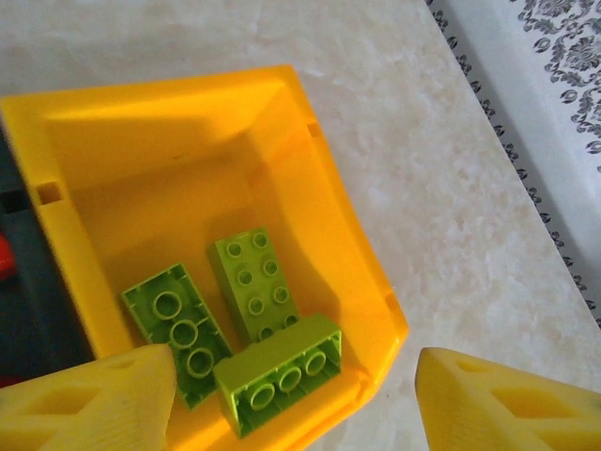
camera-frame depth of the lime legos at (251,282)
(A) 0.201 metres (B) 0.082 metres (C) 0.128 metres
A
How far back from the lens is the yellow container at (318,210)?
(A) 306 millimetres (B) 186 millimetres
B
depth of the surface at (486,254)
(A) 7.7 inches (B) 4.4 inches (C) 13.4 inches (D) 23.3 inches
C
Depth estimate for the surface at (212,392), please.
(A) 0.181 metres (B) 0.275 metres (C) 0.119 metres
A
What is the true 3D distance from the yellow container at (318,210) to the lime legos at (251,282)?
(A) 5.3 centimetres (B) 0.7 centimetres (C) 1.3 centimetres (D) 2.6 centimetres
A
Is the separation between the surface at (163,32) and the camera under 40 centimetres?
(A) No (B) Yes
B
